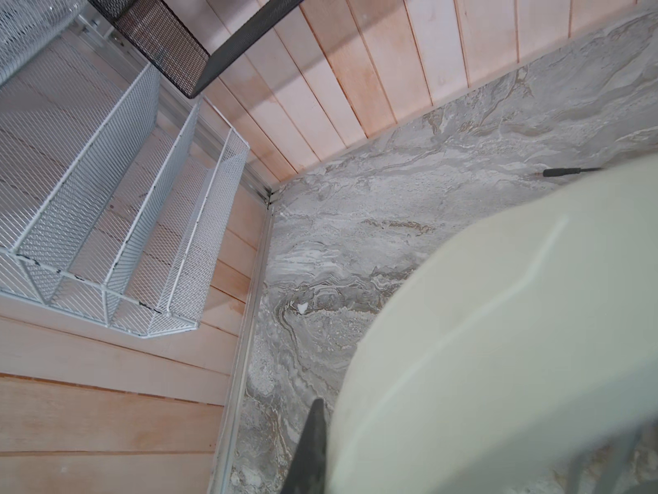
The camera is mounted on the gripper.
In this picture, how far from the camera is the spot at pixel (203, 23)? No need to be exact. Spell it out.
Eighteen inches.
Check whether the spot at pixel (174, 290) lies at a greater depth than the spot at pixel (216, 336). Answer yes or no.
No.
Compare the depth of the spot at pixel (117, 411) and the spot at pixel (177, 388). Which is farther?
The spot at pixel (177, 388).
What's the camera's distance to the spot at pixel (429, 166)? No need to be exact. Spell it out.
Seventeen inches.
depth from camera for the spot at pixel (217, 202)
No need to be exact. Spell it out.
Seventeen inches.
